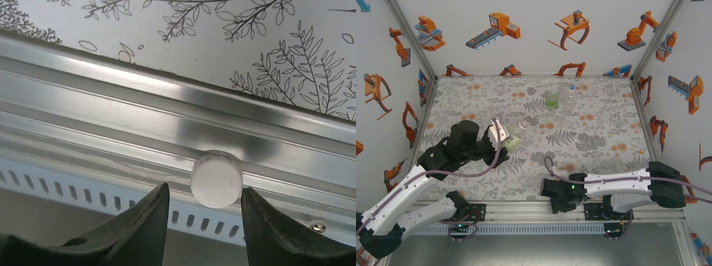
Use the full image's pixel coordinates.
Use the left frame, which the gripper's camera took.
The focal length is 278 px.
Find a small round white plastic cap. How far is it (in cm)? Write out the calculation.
Pixel: (216, 179)
Edge pixels: (216, 150), (216, 208)
Apparent size = 208 - 150 = 58 px
Actual size: about 3.4 cm
Depth = focal length * actual size / apparent size = 278 * 3.4 / 58 = 16.3 cm
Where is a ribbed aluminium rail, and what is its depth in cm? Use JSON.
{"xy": [87, 94], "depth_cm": 14.1}
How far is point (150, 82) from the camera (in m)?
0.130
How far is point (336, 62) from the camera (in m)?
0.110
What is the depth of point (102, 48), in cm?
12.1
